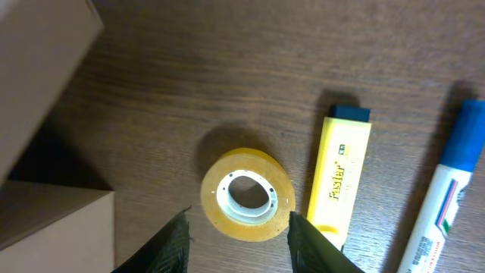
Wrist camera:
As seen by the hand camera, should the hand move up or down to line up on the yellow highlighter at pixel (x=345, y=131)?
Up
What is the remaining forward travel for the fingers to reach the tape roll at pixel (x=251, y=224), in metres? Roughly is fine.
0.04 m
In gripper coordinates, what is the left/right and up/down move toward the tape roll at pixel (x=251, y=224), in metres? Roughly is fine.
0.01 m right and 0.04 m down
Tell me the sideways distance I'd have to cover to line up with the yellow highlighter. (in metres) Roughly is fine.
0.06 m right
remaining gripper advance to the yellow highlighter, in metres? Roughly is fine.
0.06 m
